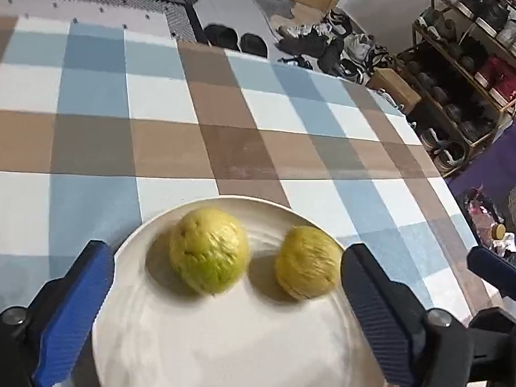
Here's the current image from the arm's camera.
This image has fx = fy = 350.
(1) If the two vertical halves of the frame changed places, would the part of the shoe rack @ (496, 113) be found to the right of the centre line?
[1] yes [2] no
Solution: 2
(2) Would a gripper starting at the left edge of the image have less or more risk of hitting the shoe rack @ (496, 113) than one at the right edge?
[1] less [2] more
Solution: 1
